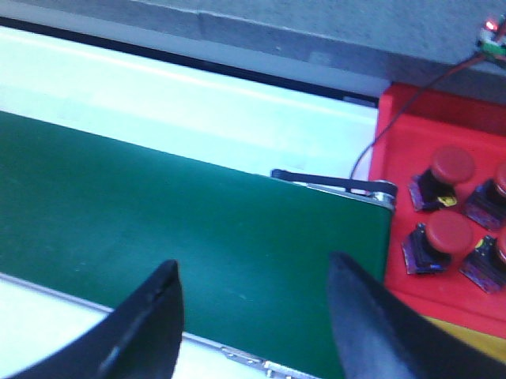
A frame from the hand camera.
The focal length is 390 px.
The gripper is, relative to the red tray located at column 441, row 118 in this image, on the left.
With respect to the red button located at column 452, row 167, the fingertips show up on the left side of the frame.
